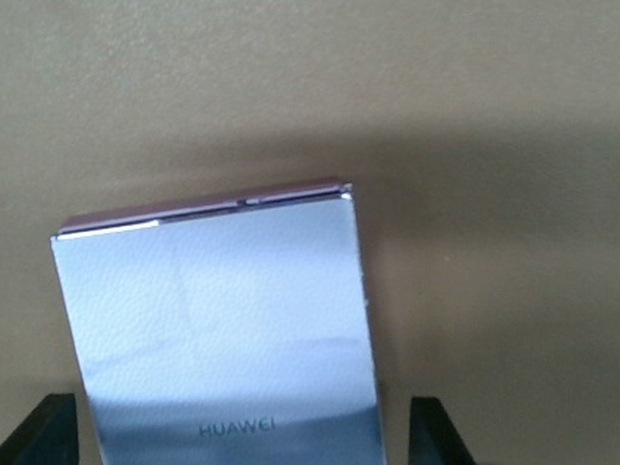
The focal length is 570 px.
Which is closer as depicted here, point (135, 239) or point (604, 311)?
point (135, 239)

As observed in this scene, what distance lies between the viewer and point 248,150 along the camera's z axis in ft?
0.484

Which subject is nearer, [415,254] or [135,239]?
[135,239]

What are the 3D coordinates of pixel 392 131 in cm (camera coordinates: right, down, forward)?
(2.1, -2.6, 14.6)

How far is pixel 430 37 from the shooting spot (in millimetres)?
141

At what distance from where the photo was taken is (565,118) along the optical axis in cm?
14.5

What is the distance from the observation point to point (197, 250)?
136 millimetres

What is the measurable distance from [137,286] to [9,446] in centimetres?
4.3

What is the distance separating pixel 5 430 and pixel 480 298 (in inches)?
5.63

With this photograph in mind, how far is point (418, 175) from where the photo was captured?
14.9 centimetres

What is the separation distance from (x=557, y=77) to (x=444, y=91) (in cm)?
2.8

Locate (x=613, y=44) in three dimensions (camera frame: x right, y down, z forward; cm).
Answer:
(7.5, -4.7, 14.1)

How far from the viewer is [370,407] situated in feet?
0.482

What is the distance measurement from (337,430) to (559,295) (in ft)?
0.228

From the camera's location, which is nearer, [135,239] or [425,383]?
[135,239]

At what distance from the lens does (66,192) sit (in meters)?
0.150

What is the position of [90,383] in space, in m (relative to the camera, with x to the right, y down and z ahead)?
(-0.056, 0.038, 0.142)

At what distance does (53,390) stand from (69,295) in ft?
0.141

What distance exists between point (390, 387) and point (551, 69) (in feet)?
0.313

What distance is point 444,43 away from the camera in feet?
0.463

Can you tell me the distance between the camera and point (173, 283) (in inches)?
5.41
